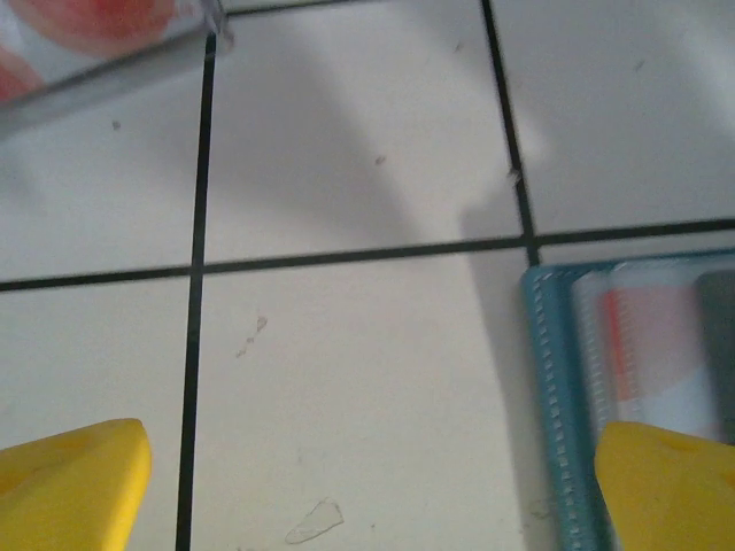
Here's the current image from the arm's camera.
How far is the surface at (55, 76) from where the picture was taken? Tell me briefly.
The depth of the surface at (55, 76) is 15.2 centimetres.
Between the surface at (271, 509) and the surface at (662, 504), which is at greater depth? Use a full sentence.
For the surface at (271, 509) versus the surface at (662, 504), the deeper object is the surface at (271, 509).
Okay, the surface at (347, 164) versus the surface at (211, 463): which one's closer to the camera? Use a full sentence.
Looking at the surface at (347, 164) and the surface at (211, 463), the camera sits closer to the surface at (211, 463).
Which one is closer up, the surface at (241, 497) or the surface at (178, 56)? Use a full sentence.
Comparing the surface at (241, 497) and the surface at (178, 56), the smaller distance from the camera belongs to the surface at (241, 497).
